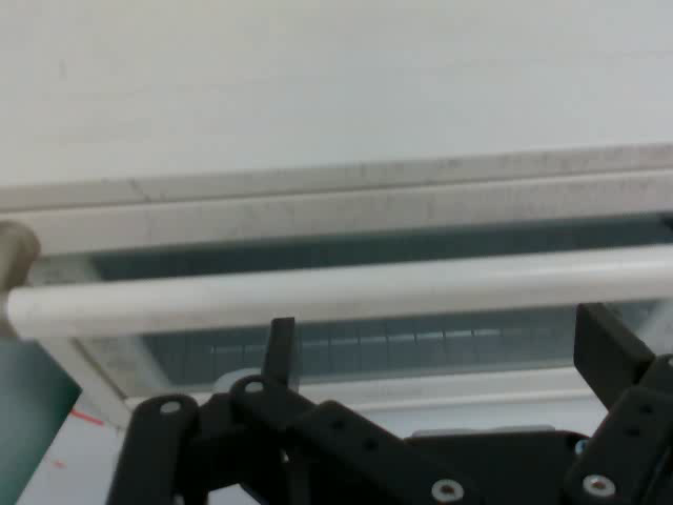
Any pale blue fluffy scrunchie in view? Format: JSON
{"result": false}

Locate the handle with one point. Format: JSON
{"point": [346, 289]}

